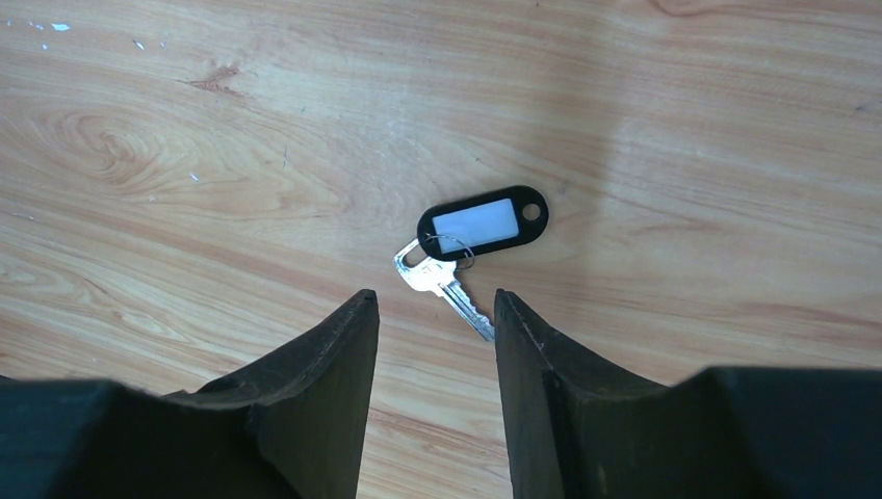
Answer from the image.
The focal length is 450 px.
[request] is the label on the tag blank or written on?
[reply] the label looks blank.
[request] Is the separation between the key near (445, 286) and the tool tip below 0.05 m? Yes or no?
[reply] Yes
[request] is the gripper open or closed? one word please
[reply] open
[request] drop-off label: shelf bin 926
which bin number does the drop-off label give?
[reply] bin 926
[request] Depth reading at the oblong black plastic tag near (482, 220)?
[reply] 0.162 m
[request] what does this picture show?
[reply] a silver key with a black plastic tag lies on a light wooden surface, with dark gripper fingers at the bottom of the view.
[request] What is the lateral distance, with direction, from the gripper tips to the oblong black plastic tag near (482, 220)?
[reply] 0.022 m to the right
